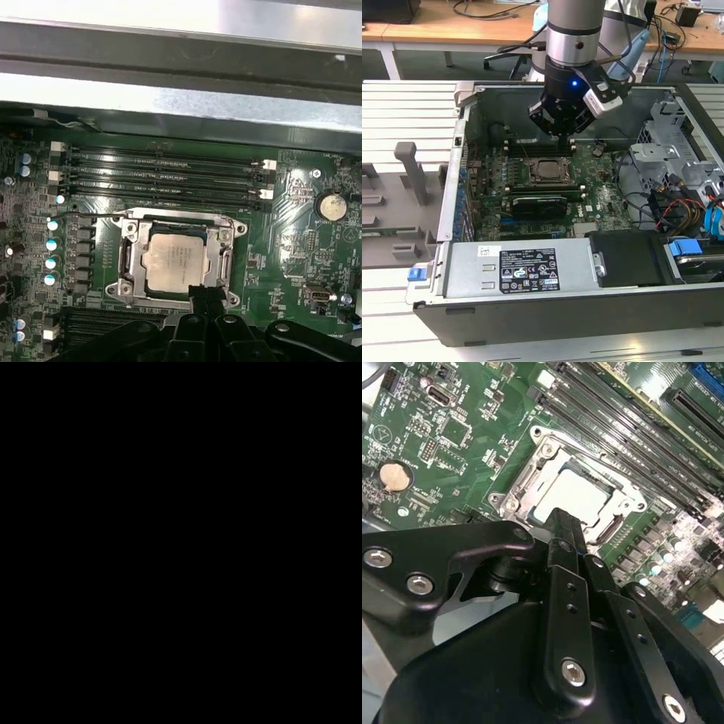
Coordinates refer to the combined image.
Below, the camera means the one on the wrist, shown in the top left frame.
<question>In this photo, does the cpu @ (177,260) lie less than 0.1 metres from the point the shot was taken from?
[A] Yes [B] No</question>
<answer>[B] No</answer>
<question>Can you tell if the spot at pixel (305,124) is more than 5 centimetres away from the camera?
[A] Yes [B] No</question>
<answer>[A] Yes</answer>
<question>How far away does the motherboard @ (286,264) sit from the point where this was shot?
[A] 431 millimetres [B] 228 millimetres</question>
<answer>[B] 228 millimetres</answer>
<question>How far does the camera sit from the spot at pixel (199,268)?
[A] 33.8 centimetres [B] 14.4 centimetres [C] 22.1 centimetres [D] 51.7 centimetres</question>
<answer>[C] 22.1 centimetres</answer>
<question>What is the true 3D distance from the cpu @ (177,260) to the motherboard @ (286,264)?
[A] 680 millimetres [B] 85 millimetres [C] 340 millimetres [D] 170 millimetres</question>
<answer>[B] 85 millimetres</answer>
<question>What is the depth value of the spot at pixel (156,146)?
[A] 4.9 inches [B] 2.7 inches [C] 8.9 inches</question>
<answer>[C] 8.9 inches</answer>
